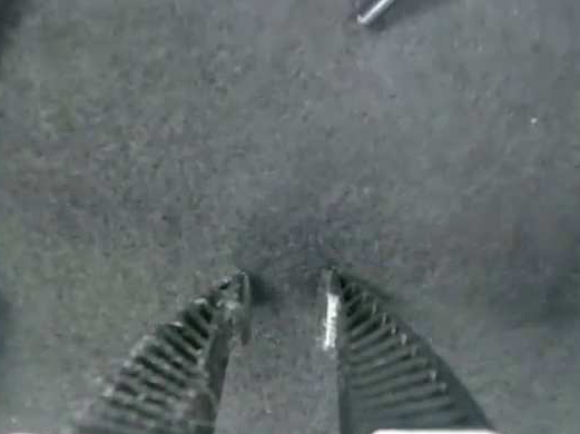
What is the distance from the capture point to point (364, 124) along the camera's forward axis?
0.108 metres

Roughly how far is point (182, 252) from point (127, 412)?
0.043 meters

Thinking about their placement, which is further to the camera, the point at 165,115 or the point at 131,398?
the point at 165,115

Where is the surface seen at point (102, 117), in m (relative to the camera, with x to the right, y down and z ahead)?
(-0.040, -0.021, 0.108)

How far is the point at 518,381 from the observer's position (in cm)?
12.9

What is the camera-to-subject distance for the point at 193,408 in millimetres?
86

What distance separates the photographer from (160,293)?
121mm

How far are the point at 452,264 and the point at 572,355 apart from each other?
0.133 feet

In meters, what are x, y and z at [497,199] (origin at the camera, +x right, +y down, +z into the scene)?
(0.046, -0.004, 0.114)

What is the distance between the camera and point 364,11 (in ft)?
0.331

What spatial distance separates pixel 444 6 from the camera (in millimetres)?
101

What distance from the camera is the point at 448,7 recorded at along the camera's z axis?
0.333ft

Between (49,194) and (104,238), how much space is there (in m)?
0.015

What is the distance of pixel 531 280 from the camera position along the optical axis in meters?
0.120

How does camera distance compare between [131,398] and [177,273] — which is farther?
[177,273]

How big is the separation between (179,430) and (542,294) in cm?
8.9

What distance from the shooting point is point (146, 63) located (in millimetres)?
104

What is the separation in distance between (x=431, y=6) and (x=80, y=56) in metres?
0.071

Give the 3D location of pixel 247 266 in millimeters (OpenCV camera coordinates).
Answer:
(-10, 12, 119)

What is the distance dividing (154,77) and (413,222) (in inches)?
2.54
